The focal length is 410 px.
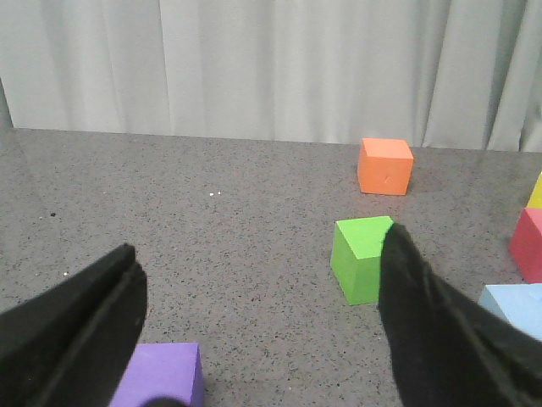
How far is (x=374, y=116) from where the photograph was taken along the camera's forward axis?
715mm

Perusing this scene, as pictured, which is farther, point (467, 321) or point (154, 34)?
point (154, 34)

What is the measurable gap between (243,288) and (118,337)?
352 mm

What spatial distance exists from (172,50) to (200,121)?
0.127 metres

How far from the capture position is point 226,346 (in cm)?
37.8

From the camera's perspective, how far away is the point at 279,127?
0.737 meters

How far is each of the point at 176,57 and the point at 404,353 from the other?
661 millimetres

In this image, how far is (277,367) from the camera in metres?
0.361

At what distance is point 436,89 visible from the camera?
67.1cm

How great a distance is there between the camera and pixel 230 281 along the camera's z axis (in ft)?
1.463

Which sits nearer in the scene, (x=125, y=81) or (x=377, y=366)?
(x=377, y=366)

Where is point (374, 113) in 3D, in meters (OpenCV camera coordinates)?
(0.176, -0.122, 0.711)

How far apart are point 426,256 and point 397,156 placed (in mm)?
147

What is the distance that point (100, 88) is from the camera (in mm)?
717

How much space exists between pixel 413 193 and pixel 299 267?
0.771 ft

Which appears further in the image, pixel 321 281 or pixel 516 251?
pixel 516 251

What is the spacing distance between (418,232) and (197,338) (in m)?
0.301

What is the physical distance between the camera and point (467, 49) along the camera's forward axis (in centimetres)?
63.4

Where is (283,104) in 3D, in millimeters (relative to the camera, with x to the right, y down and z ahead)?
(20, -138, 716)

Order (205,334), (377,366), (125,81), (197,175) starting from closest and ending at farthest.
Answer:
(377,366)
(205,334)
(197,175)
(125,81)

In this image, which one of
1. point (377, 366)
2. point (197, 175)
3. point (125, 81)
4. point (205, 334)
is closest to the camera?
point (377, 366)

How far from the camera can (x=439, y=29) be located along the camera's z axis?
64.1 cm

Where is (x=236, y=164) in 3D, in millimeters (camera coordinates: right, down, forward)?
(-56, -32, 663)
